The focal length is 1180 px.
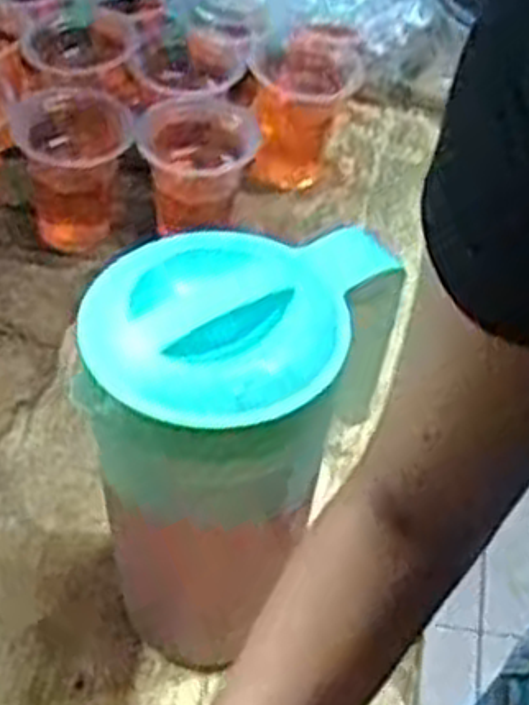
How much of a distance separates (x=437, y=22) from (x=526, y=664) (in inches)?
26.64

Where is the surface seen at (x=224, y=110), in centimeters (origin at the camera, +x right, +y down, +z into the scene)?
(-3.2, -18.0, 93.6)

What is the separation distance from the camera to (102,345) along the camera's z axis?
51.5 cm

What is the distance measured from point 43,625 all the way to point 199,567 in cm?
10.2

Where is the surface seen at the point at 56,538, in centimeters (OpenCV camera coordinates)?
(-13.1, 11.7, 73.1)

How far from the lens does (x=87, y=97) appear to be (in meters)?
0.914

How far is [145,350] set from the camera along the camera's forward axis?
0.513 meters

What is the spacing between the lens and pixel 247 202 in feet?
3.120

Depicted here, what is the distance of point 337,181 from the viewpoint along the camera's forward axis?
3.263 ft

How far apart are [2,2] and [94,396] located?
588mm

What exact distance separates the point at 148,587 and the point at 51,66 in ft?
1.476

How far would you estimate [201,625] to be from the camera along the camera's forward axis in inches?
26.73

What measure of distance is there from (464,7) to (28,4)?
398 millimetres

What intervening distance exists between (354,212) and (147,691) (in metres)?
0.462

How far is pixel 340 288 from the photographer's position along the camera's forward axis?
554 mm

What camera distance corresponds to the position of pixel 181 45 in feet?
3.222

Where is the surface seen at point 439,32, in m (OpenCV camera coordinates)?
(0.150, -0.271, 1.081)

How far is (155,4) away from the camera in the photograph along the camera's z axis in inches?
40.08
